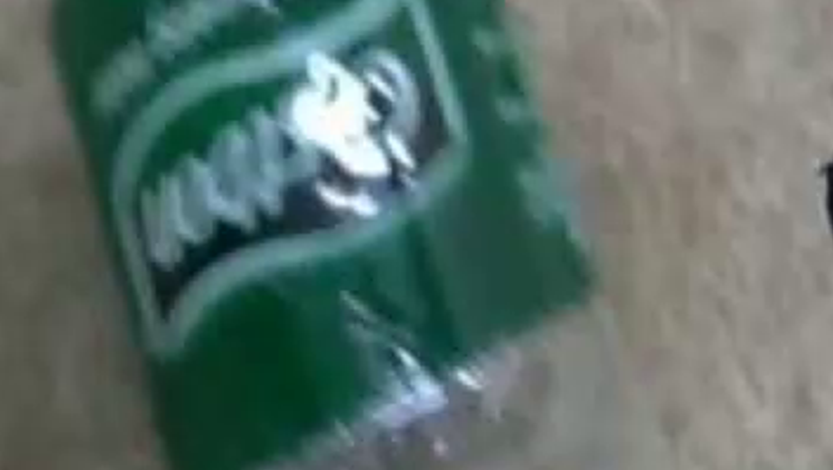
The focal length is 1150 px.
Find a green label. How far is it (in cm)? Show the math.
Pixel: (291, 67)
Endpoints: (101, 196), (520, 59)
Size in pixels = √((520 − 101)² + (196 − 59)²) = 441 px
Physical size ≈ 5.3 cm
Distance from the camera = focal length × physical size ÷ size in pixels = 1150 × 5.3 ÷ 441 = 13.8 cm
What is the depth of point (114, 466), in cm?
16.7
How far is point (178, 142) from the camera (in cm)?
13.4
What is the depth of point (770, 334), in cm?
20.6
